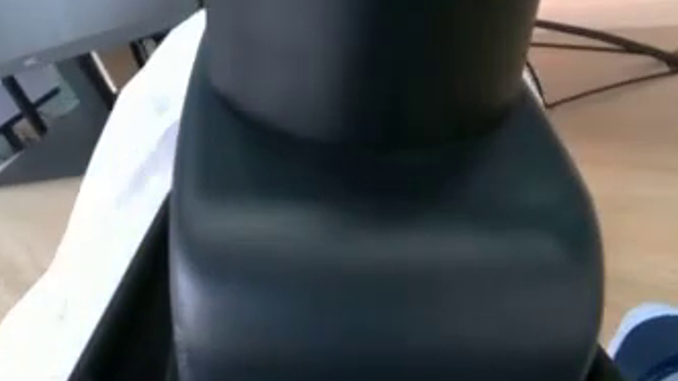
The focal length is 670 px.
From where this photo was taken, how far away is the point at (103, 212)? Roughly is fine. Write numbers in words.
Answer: Thirty-nine centimetres
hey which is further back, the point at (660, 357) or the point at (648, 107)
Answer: The point at (648, 107)
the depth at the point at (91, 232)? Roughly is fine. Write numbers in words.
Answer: Thirty-eight centimetres
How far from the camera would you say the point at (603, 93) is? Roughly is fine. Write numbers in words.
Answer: Forty-four centimetres
